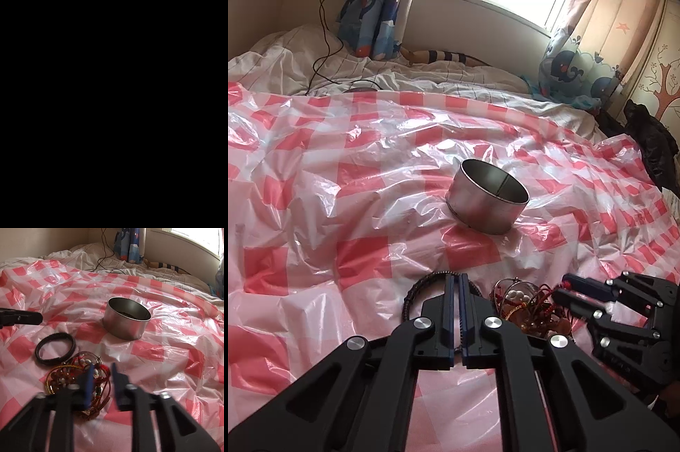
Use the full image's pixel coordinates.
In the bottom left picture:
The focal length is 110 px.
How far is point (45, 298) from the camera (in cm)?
30.4
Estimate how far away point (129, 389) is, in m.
0.073
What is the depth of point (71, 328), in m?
0.221
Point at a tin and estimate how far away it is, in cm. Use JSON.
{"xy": [126, 318], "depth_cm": 18.9}
